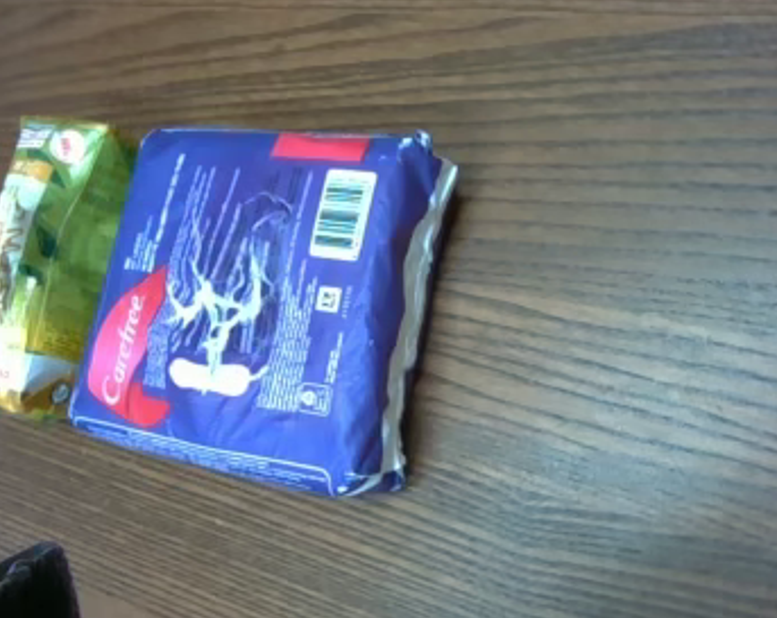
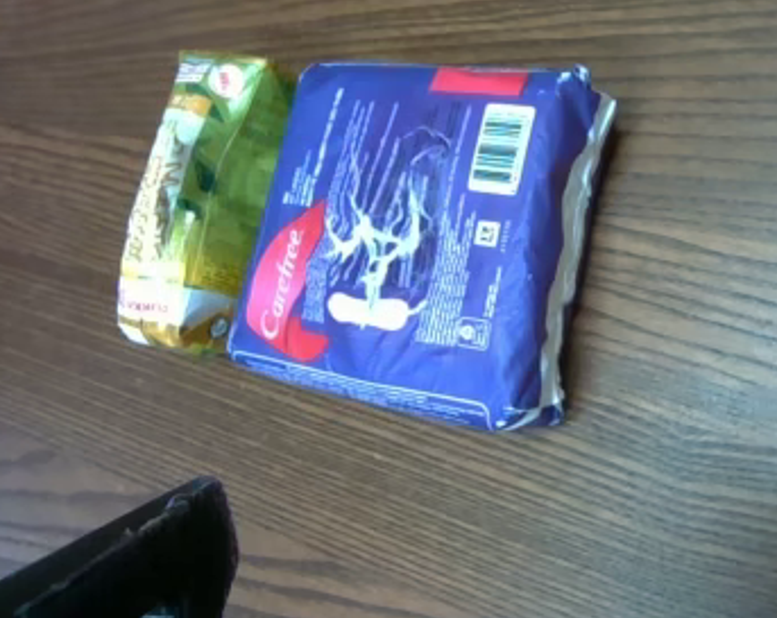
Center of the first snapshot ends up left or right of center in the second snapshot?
right
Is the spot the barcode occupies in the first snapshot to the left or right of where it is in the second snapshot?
left
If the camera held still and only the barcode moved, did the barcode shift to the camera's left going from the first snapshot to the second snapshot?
no
